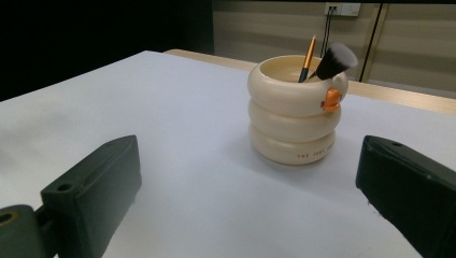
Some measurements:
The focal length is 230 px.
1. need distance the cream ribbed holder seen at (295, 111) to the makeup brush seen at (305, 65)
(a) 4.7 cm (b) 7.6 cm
b
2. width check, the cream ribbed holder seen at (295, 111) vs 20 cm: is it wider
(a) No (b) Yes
a
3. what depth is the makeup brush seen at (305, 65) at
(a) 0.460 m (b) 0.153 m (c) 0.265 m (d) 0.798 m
c
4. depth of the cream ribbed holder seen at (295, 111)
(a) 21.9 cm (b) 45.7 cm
a
